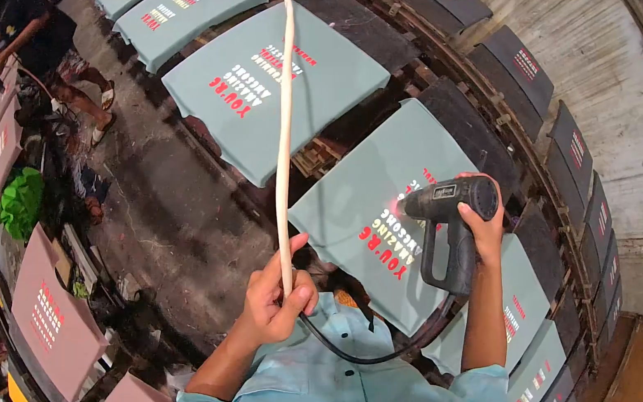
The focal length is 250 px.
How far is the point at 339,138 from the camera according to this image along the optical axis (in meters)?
0.81

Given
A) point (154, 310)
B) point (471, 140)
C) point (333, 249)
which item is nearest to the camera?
point (333, 249)

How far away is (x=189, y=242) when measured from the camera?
4.326ft

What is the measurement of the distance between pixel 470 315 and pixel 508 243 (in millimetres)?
408

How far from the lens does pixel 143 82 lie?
141.9cm

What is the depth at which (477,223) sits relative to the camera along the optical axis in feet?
1.01

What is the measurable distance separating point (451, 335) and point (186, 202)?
147.3 centimetres

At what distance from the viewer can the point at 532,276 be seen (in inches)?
22.57

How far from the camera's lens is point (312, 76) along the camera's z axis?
0.56 meters

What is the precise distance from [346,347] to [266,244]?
3.733 feet

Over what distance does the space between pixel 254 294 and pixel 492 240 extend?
1.088 feet

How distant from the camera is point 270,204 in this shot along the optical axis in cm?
139.7

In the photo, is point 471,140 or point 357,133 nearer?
point 471,140

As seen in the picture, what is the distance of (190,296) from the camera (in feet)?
4.15

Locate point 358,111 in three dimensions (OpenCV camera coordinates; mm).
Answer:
(121, -303, 814)

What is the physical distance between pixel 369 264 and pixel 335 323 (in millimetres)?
173

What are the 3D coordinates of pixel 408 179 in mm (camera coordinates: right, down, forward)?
(198, -52, 555)

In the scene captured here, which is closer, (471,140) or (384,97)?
(471,140)

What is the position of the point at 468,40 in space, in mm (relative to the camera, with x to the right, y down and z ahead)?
(1127, -1295, 1453)

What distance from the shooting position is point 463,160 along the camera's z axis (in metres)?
0.59

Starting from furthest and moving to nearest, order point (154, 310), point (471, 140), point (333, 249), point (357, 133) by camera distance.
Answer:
point (154, 310)
point (357, 133)
point (471, 140)
point (333, 249)

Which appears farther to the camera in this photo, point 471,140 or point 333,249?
point 471,140

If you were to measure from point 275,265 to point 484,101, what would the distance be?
0.83 m
